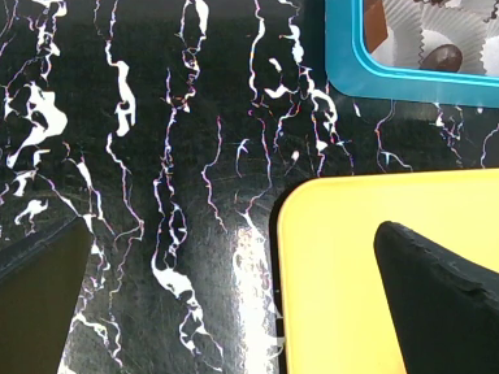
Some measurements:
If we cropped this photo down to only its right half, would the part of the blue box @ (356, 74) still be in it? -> yes
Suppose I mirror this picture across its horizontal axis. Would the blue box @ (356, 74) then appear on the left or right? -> right
